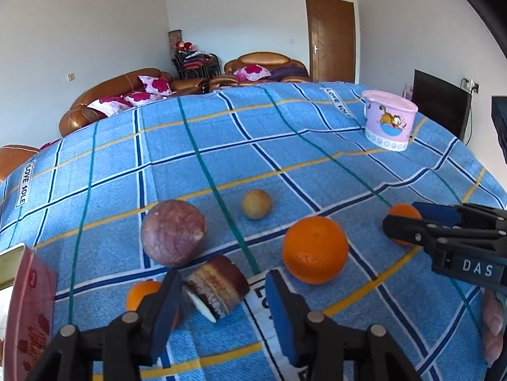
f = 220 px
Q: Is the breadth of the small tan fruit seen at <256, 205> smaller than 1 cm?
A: no
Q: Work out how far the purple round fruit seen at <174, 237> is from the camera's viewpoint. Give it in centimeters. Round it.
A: About 14 cm from the camera.
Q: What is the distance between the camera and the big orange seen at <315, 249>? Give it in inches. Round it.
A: It's 5 in away.
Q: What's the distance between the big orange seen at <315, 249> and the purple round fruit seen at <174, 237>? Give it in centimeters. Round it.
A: Around 9 cm, point to point.
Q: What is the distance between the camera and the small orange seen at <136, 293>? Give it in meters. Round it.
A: It's about 0.12 m away.
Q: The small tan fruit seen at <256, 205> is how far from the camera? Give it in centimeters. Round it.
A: 18 cm or so.
